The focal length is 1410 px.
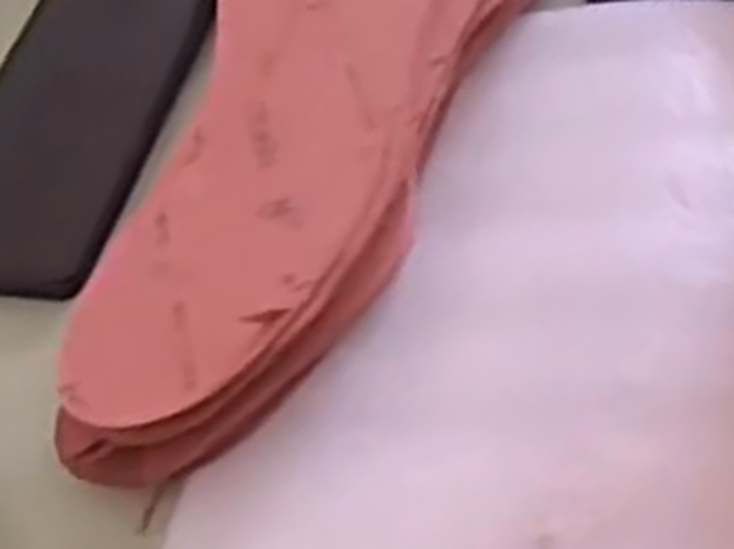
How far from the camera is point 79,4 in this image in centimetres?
69.5

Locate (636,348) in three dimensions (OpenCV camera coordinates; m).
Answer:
(0.080, 0.023, 0.420)

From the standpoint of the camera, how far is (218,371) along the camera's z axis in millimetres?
433

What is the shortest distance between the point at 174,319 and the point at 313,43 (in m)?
0.121

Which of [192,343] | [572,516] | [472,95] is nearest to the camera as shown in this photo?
[572,516]

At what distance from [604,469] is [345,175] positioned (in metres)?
0.131

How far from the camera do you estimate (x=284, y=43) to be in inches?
20.16

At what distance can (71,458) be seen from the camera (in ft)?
1.504

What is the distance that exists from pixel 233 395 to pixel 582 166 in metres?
0.140

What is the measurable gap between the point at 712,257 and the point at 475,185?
9.0 centimetres

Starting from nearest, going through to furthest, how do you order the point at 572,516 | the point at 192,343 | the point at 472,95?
the point at 572,516, the point at 192,343, the point at 472,95

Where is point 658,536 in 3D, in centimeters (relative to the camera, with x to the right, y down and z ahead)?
(8.0, 7.2, 38.7)

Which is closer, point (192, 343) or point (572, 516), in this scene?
point (572, 516)

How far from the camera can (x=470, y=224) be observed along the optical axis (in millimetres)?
473

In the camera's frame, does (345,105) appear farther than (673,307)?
Yes

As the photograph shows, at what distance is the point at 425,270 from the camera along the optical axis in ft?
1.523

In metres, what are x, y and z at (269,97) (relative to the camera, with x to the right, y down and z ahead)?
(-0.034, -0.062, 0.494)

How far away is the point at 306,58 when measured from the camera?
503mm

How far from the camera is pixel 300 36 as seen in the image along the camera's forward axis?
513mm

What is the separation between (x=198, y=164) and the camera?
0.483 m

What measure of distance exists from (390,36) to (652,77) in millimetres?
96

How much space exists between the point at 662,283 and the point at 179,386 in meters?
0.149
